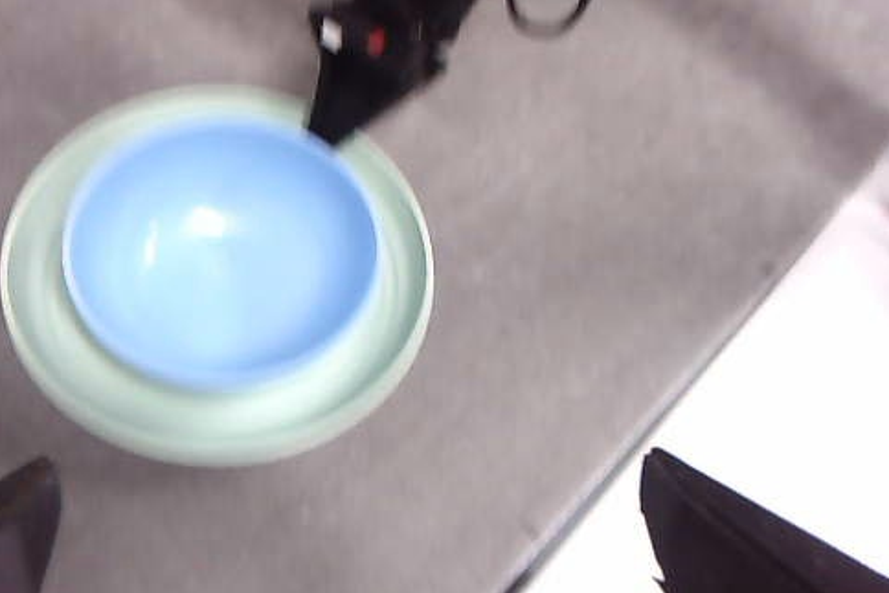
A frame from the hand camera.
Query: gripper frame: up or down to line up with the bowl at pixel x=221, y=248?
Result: In the end effector's frame, pointing straight at the bowl at pixel x=221, y=248 requires the gripper to move down.
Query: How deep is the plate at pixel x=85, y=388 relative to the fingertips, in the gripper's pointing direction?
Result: Approx. 225 millimeters.
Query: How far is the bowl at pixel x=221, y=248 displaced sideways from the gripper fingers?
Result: That's 69 millimeters to the left.
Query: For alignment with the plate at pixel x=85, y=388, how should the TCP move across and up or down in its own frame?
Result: Move 120 millimeters to the left and 106 millimeters down.
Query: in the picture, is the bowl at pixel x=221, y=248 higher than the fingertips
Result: Yes.
